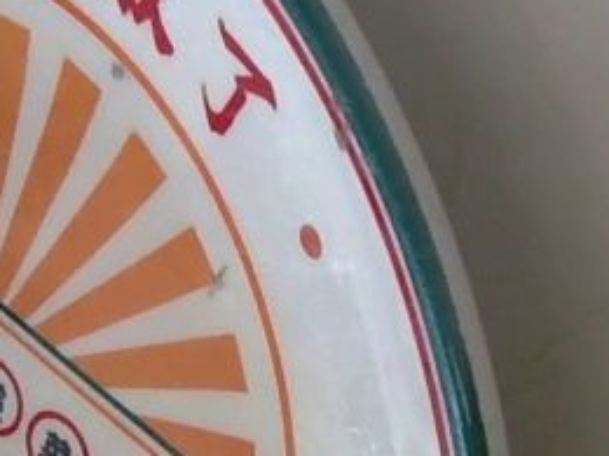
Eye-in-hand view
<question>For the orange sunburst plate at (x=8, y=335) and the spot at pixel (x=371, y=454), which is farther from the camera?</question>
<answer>The orange sunburst plate at (x=8, y=335)</answer>
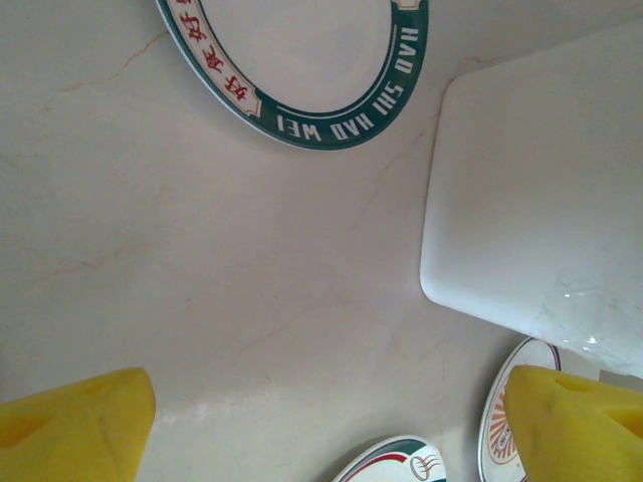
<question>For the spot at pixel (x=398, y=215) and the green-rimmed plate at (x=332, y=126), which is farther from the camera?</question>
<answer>The spot at pixel (x=398, y=215)</answer>
